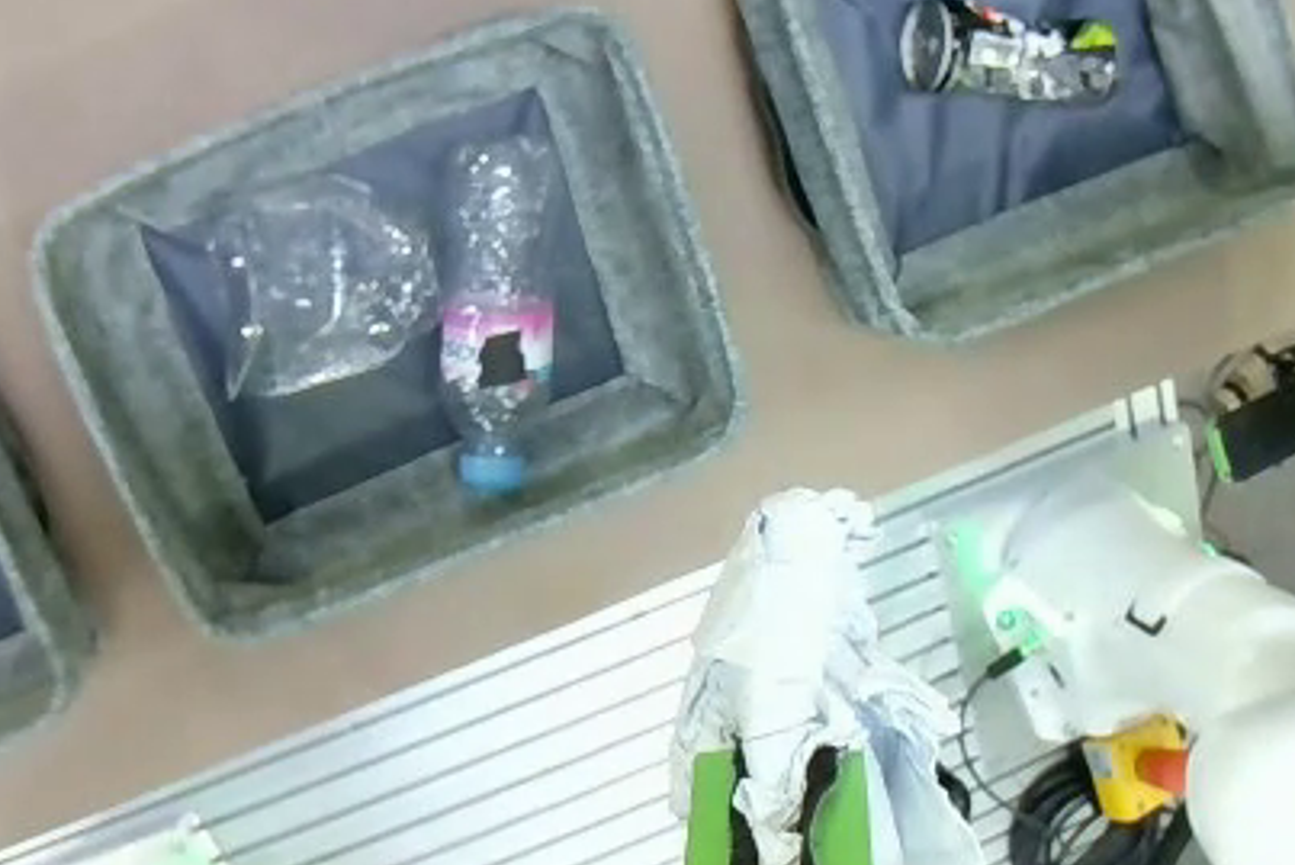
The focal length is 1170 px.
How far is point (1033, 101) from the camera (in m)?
0.615
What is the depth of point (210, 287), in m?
0.528
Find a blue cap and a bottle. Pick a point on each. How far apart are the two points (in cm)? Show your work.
Blue cap: pixel (490, 474), depth ~ 56.6 cm
Bottle: pixel (496, 281), depth ~ 52.3 cm
Gap across the image ~ 8.8 cm
Depth gap = 56.6 - 52.3 = 4.3 cm
Total distance = sqrt(gap across the image**2 + depth gap**2) = sqrt(8.8**2 + 4.3**2) = 9.8 cm
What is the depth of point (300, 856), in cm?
79.4
